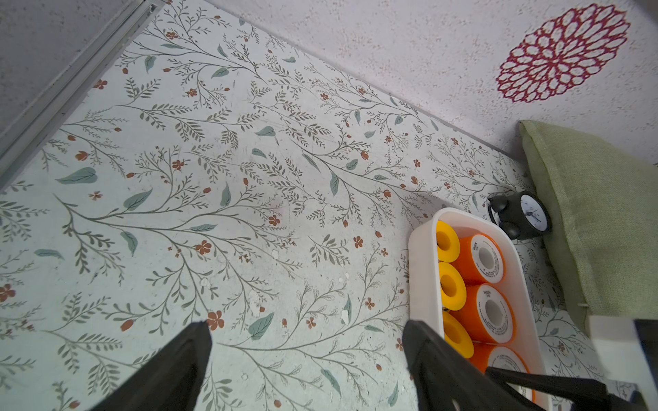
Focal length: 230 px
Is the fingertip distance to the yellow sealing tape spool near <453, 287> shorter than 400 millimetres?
yep
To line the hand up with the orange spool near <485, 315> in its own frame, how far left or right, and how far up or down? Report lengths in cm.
In gripper coordinates, pointing the fingers straight at the orange spool near <485, 315> calls for a shift of 22.7 centimetres right and 17.3 centimetres down.
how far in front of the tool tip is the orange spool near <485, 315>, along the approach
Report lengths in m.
Still 0.145 metres.
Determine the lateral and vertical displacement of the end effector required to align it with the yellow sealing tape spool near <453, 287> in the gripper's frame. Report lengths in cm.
It's 18.7 centimetres right and 14.4 centimetres down in the gripper's frame.
